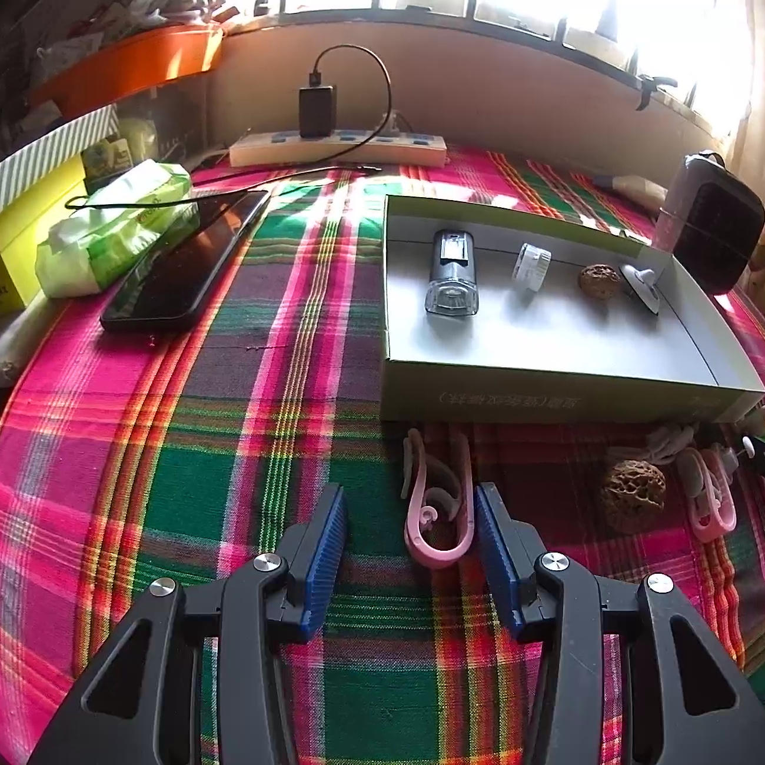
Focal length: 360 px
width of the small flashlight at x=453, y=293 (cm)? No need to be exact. 2 centimetres
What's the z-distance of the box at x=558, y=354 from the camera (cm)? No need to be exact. 18 centimetres
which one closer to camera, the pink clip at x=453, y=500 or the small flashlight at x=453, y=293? the pink clip
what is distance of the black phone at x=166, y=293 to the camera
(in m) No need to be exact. 0.17 metres
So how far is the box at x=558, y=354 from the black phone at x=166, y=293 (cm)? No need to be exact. 22 centimetres
